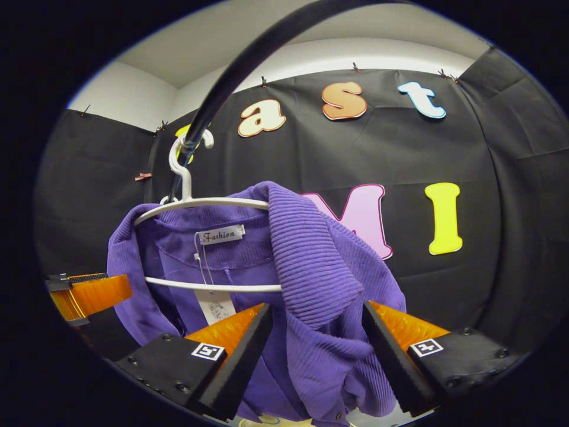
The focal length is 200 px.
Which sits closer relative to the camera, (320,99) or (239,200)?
(239,200)

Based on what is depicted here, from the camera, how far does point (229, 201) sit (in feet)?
0.563

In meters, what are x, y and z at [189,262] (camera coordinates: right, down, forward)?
(-0.107, 0.059, 0.186)

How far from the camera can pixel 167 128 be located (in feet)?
3.101

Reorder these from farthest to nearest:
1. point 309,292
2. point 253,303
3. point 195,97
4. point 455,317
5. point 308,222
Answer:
1. point 195,97
2. point 455,317
3. point 253,303
4. point 308,222
5. point 309,292

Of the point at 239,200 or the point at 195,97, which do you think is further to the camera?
the point at 195,97

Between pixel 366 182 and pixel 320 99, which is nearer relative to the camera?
pixel 366 182

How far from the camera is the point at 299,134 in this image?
0.691 meters

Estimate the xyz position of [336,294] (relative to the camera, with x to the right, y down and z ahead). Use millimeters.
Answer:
(32, 59, 108)

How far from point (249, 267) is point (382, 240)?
52.3 centimetres

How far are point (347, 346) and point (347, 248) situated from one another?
0.085 metres

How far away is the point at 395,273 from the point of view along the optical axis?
53.2 centimetres

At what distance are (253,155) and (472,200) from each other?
0.912 m

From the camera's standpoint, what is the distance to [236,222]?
0.181 m

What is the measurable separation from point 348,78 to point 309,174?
24.93 inches

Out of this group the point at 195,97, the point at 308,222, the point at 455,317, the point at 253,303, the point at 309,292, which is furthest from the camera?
the point at 195,97

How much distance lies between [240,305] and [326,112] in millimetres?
800

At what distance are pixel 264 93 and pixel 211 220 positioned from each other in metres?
0.924

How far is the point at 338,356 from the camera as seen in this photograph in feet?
0.288

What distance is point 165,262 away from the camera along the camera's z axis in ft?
0.625

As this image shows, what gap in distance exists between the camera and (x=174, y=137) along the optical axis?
2.954 feet

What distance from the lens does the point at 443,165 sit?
50.7 centimetres

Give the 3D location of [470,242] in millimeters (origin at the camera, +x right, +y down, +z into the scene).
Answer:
(686, 122, 440)
